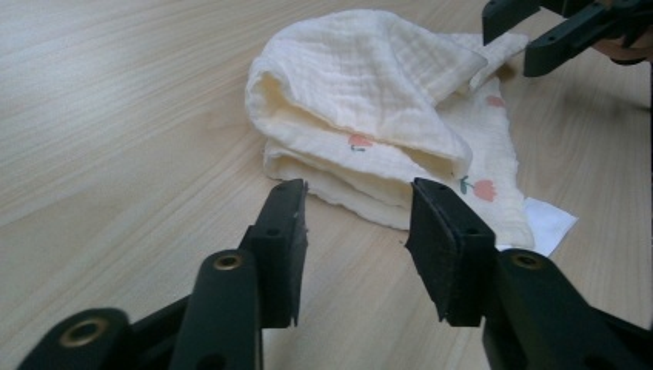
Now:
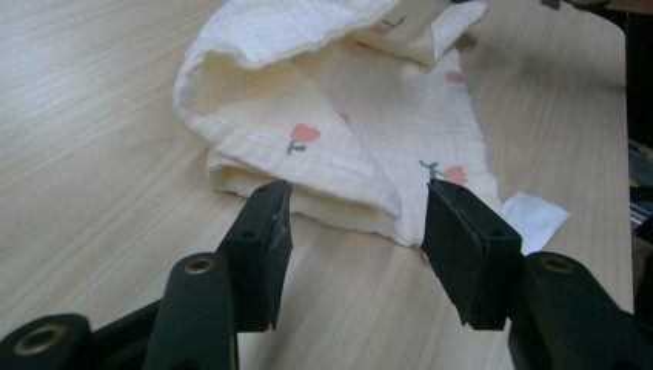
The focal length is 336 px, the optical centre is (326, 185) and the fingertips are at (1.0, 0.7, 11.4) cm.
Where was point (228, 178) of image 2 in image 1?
[281, 167]
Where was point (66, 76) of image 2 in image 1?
[157, 67]
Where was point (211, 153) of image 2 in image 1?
[271, 143]
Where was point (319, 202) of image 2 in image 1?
[359, 197]
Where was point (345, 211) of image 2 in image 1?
[382, 208]
